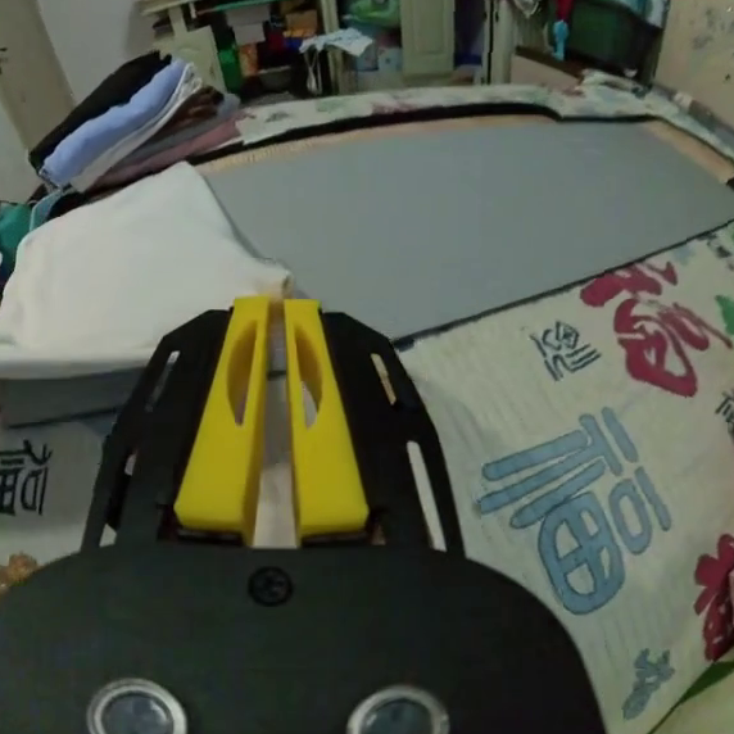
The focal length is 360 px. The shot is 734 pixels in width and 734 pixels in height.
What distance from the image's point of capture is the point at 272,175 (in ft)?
2.466

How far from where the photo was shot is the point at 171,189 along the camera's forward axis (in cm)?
67.5

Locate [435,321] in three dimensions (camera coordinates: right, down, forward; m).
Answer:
(0.097, -0.061, 0.508)

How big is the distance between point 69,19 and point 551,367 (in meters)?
5.097

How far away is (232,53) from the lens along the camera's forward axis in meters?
2.627

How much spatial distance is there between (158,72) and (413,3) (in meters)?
3.368

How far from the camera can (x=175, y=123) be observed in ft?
2.615

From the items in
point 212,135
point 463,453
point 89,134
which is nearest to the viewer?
point 463,453

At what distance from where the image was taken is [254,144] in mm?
895

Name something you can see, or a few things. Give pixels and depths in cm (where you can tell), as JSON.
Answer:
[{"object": "grey mat", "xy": [481, 209], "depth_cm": 68.0}, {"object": "bed", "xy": [584, 479]}, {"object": "white t-shirt", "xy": [136, 273]}]

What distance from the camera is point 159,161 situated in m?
0.846

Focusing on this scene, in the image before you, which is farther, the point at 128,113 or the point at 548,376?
the point at 128,113

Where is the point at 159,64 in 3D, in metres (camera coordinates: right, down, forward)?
(-0.570, -0.901, 0.707)

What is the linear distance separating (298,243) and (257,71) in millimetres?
3879

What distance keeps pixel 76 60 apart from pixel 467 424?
4.992 m

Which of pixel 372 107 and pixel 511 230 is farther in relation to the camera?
pixel 372 107

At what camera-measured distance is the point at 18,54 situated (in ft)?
4.738

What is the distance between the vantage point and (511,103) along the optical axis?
1126 mm
